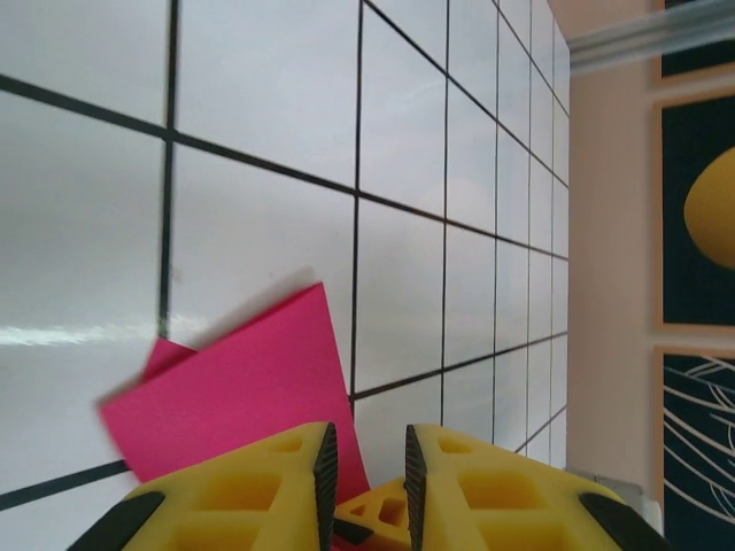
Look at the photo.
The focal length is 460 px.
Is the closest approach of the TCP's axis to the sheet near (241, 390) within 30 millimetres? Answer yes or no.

no

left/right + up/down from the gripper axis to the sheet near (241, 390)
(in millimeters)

left: 47 millimetres, down: 38 millimetres

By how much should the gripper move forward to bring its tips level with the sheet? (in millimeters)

~61 millimetres

